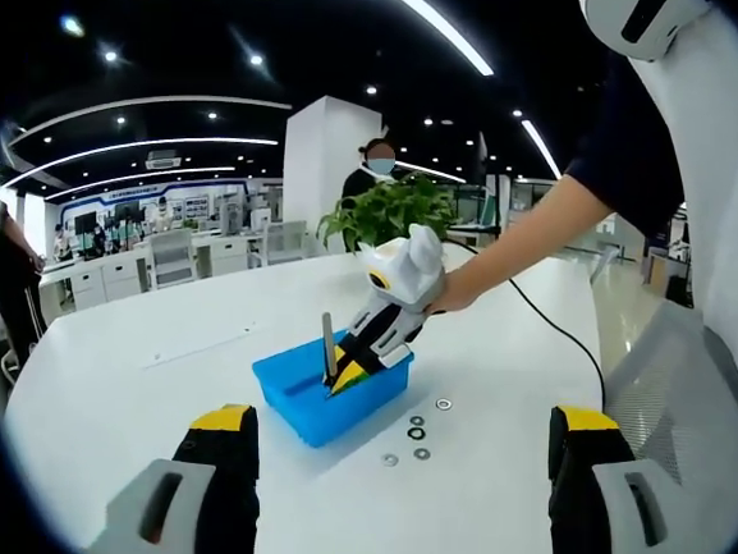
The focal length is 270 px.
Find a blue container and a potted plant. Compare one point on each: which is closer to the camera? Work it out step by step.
Blue container: at (289, 376), depth ≈ 31.5 cm
Potted plant: at (377, 216), depth ≈ 70.3 cm
Compare the depths: 31.5 < 70.3
Closer to the camera: blue container
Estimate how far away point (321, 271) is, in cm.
98.0
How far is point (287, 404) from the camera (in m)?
0.22
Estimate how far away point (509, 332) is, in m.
0.51
